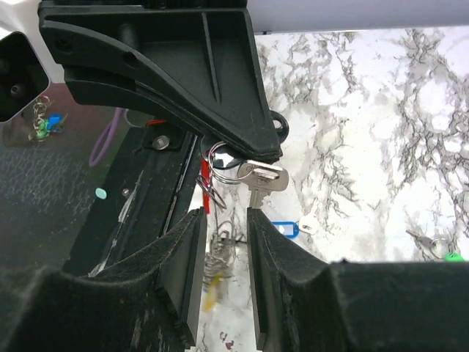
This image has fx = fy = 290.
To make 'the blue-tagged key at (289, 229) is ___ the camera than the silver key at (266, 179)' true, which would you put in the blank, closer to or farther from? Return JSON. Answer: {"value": "farther from"}
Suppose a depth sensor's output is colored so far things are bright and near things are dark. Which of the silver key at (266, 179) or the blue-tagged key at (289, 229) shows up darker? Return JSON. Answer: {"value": "the silver key"}
